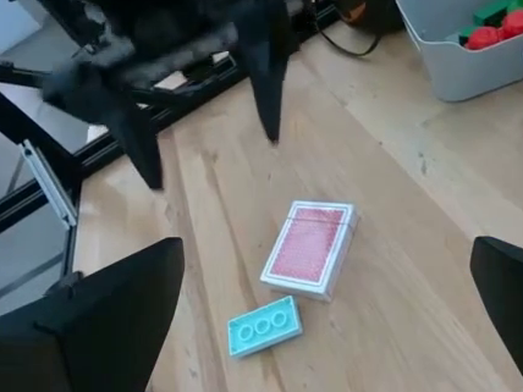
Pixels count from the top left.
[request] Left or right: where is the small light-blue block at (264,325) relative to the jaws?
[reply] left
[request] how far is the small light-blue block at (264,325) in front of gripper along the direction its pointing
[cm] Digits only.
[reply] 18.0
